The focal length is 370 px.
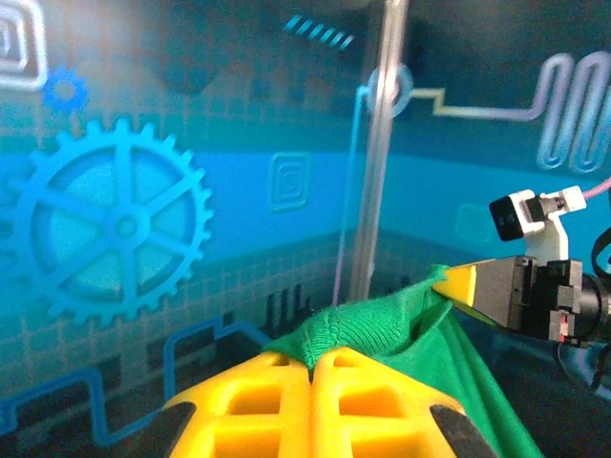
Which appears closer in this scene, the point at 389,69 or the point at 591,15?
the point at 591,15

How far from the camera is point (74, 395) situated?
0.52 metres

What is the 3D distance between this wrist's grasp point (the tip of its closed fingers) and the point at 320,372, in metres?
0.02

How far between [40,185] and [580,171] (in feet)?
2.76

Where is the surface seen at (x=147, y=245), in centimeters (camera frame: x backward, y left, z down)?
(-55.2, 23.5, 2.6)

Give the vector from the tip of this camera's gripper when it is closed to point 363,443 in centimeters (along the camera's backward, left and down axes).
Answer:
(3.5, -0.8, -0.1)

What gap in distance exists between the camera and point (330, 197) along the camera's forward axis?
859 mm

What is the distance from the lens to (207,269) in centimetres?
64.7

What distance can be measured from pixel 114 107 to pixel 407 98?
63.5 cm

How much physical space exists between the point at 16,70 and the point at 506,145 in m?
0.79

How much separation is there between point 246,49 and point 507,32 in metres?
0.50

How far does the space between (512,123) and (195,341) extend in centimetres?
73.0

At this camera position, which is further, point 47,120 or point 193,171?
point 193,171

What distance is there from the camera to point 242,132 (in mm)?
633

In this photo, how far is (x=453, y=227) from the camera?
83.4 cm

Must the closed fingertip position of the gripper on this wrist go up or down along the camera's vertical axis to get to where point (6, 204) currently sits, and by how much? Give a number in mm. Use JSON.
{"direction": "up", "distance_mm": 61}

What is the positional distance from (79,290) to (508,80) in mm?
821

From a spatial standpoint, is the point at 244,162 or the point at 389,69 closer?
the point at 244,162

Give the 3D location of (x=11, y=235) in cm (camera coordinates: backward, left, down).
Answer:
(-42.2, 33.7, 0.8)

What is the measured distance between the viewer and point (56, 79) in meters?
0.42

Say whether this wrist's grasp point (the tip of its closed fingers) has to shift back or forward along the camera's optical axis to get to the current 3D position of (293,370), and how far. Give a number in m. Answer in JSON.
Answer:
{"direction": "back", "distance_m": 0.018}

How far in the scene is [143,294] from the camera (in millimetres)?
565

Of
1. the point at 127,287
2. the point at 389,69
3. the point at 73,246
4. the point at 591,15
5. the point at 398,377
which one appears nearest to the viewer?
the point at 398,377

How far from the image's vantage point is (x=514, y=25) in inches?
27.43

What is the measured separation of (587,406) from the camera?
71.2 cm

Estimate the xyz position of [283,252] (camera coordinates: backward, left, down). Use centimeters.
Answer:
(-78.2, 4.7, 5.0)

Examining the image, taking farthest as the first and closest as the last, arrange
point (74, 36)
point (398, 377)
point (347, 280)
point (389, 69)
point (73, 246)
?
point (347, 280), point (389, 69), point (73, 246), point (74, 36), point (398, 377)
